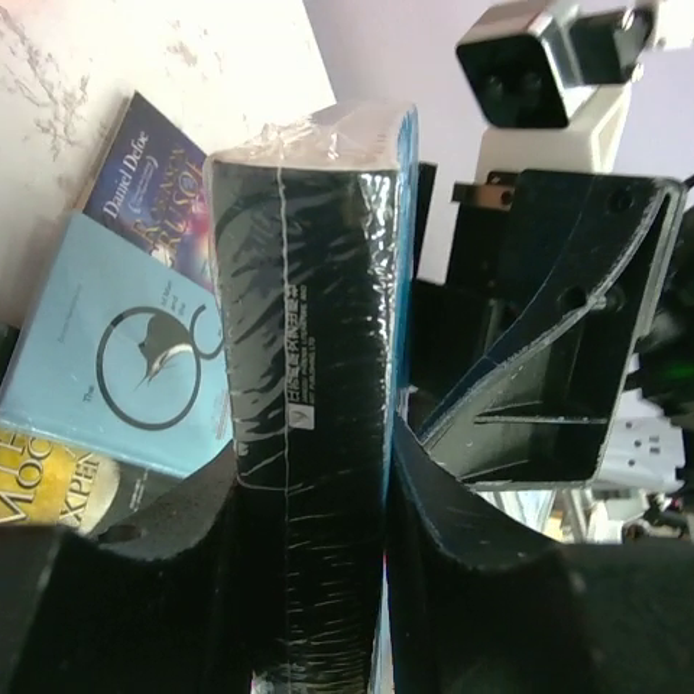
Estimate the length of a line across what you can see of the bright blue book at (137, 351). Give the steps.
Physical size: about 14.6 cm
Opposite edges: (100, 453), (169, 269)
Apparent size = sqrt((169 - 100)^2 + (453 - 269)^2) = 197 px
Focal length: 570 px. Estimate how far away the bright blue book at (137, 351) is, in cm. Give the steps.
Depth = focal length * physical size / apparent size = 570 * 14.6 / 197 = 42.2 cm
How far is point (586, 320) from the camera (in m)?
0.187
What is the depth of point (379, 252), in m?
0.076
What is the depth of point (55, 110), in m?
0.413
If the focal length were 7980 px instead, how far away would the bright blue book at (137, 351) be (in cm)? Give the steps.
Depth = focal length * physical size / apparent size = 7980 * 14.6 / 197 = 591.4 cm
